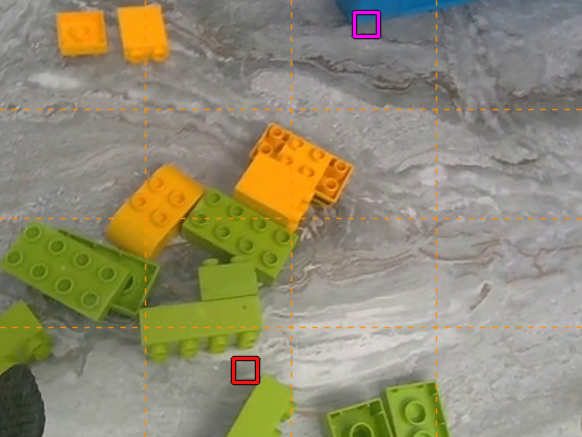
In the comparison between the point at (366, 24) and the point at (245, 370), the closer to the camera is the point at (245, 370).
